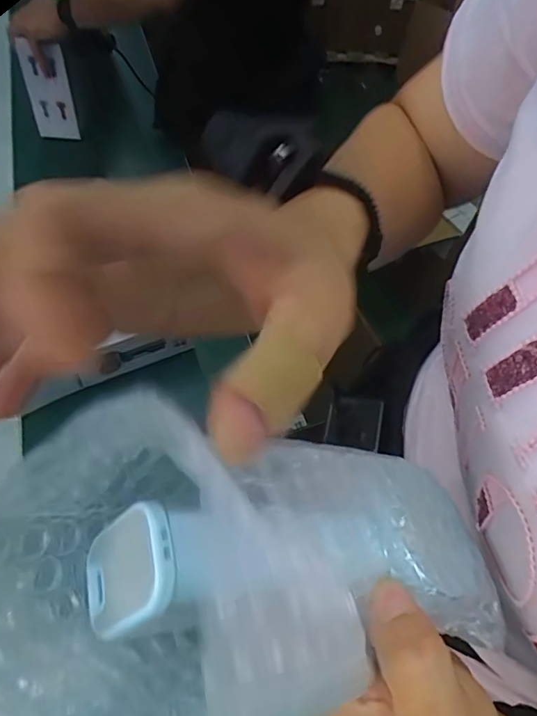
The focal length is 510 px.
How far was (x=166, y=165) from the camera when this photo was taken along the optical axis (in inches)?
39.20

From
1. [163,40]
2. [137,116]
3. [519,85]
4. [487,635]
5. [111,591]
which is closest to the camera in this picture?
[111,591]

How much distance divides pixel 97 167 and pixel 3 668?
93.1 centimetres

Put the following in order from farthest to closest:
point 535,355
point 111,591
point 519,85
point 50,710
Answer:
point 519,85
point 535,355
point 111,591
point 50,710

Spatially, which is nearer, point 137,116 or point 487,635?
point 487,635

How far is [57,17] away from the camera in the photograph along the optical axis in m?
0.631

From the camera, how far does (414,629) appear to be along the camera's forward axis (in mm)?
166

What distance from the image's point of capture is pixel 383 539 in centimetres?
18.3

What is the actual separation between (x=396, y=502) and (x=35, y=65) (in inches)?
31.60

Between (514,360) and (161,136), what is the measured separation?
89.0 cm

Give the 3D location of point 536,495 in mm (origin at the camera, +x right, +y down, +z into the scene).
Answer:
(93, 48, 174)

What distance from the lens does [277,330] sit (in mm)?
142

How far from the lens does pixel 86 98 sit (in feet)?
2.601

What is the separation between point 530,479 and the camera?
0.583 ft

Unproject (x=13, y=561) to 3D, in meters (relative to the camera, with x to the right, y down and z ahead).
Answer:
(-0.067, 0.053, 0.133)

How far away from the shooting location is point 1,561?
131 mm

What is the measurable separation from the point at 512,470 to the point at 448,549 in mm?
41

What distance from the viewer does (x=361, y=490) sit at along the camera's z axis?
0.609ft

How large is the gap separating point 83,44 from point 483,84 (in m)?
0.608

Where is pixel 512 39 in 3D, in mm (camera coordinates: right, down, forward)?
(122, -159, 253)

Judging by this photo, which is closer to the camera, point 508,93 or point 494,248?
point 494,248

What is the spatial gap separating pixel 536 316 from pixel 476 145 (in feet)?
0.575

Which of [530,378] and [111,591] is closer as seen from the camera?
[111,591]
